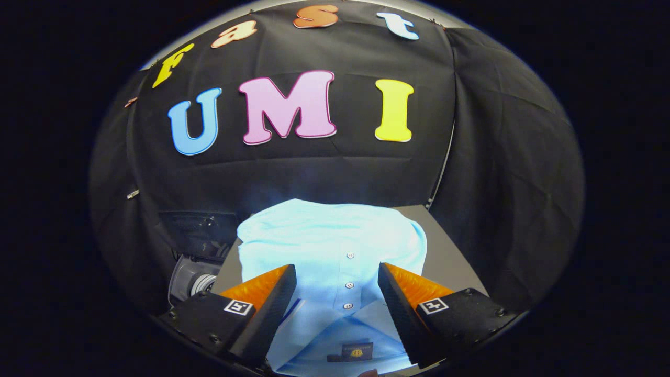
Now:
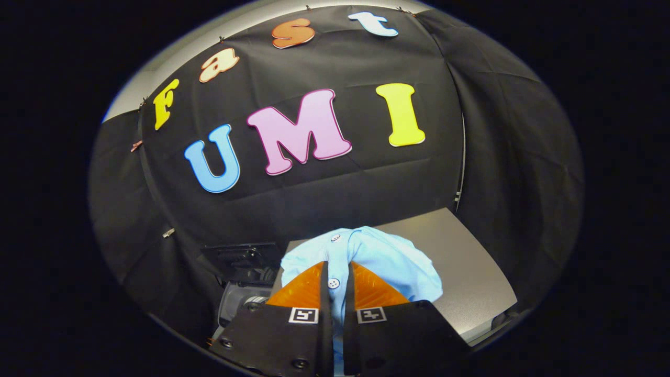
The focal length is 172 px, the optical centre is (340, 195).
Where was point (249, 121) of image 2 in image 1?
[241, 88]
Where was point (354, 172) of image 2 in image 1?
[331, 156]
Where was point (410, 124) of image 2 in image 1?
[399, 122]
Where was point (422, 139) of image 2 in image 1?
[407, 138]
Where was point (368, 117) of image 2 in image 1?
[360, 105]
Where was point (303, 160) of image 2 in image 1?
[284, 134]
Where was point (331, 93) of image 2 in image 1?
[330, 76]
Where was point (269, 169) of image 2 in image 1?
[246, 138]
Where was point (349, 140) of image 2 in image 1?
[335, 124]
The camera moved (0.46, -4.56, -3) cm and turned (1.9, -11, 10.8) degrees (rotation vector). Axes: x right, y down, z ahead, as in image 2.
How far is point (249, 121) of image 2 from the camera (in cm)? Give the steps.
Same point in image 1: (241, 88)
Lens distortion: too large to triangulate
Estimated depth ~ 57.7 cm
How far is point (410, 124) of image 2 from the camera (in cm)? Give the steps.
Same point in image 1: (399, 122)
Lens distortion: too large to triangulate
Estimated depth ~ 59.8 cm
